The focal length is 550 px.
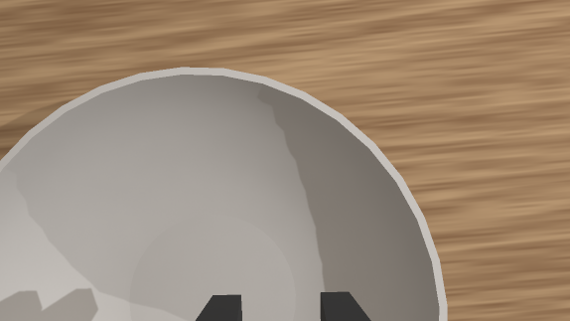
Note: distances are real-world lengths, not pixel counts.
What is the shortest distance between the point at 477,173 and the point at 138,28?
0.601 feet

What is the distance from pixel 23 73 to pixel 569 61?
27.3 cm

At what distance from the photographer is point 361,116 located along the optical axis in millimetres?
271

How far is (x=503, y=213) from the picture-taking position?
263mm

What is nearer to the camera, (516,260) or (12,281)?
(12,281)

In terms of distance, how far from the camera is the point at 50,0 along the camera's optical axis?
0.285 meters

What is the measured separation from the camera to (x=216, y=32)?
27.9 cm

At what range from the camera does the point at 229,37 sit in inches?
10.97

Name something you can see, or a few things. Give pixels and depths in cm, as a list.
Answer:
- bowl [196, 218]: 26.5 cm

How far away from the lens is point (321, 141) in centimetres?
23.4

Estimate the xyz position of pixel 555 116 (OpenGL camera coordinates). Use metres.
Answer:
(0.131, 0.021, -0.268)

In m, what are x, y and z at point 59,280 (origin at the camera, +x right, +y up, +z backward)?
(-0.103, -0.055, -0.252)

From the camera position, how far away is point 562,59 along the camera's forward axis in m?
0.271

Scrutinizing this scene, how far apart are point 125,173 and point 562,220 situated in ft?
0.677

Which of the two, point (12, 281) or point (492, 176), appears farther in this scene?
point (492, 176)

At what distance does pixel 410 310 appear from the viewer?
0.734 feet

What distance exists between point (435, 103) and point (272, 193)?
91 mm
